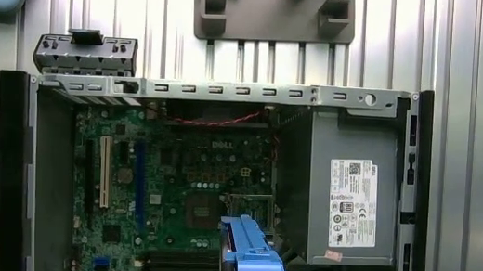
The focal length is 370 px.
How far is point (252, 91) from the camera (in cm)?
30.2
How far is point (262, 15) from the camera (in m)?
0.469
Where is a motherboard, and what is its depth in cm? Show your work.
Pixel: (159, 176)
Edges: (74, 203), (274, 206)
Size in the image = √((274 − 74)² + (206 − 203)²) = 200 px
True size ≈ 24.4 cm
Distance from the camera = focal length × true size ÷ size in the image = 370 × 24.4 ÷ 200 = 45.1 cm
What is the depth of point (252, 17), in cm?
46.9
